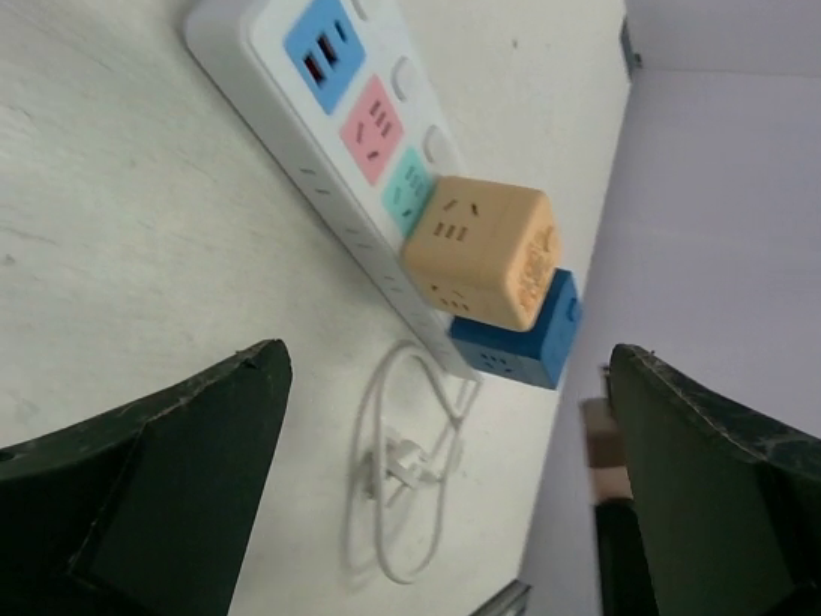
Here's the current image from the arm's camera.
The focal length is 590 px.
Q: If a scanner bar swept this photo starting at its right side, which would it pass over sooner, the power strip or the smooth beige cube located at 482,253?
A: The smooth beige cube.
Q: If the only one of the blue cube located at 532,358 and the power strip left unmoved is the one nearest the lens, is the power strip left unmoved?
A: Yes.
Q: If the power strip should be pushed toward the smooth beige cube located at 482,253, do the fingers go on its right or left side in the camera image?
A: Left.
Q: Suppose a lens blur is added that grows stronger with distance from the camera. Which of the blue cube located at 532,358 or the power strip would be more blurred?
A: The blue cube.
